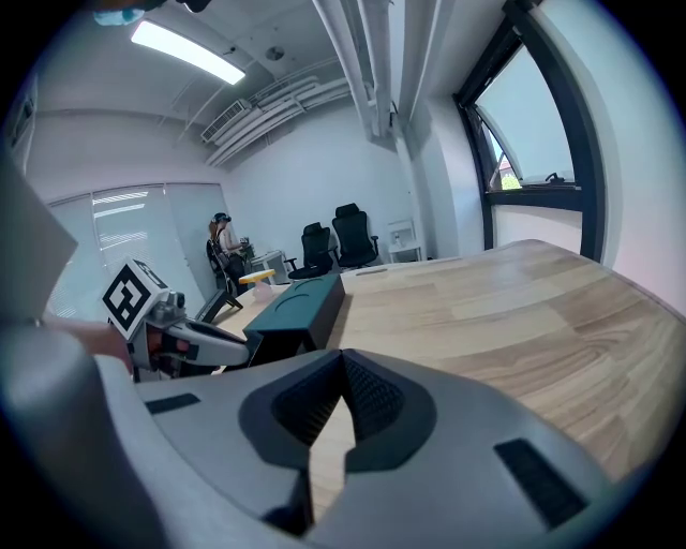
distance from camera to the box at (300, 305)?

32.0 centimetres

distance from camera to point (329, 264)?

231.1 centimetres

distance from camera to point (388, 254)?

253.4 centimetres

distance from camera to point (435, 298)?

32.5 centimetres

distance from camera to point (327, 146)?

213.9 centimetres

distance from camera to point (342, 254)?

248.6 centimetres

